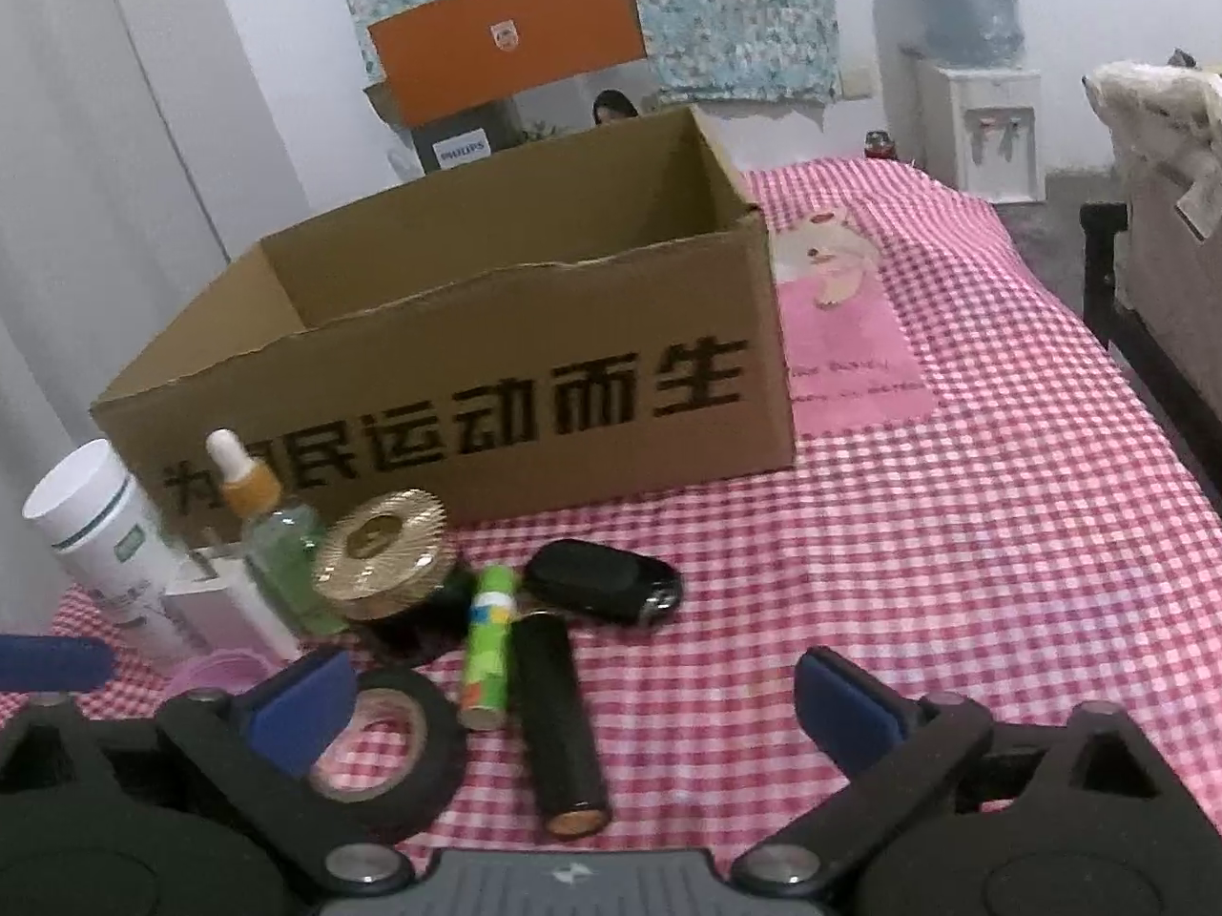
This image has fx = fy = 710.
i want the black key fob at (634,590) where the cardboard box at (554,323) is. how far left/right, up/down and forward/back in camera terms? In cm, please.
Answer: 2.7 cm to the left, 9.2 cm up, 0.3 cm forward.
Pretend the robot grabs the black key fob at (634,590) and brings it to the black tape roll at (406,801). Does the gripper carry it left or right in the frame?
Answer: Left.
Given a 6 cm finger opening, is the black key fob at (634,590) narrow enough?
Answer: Yes.
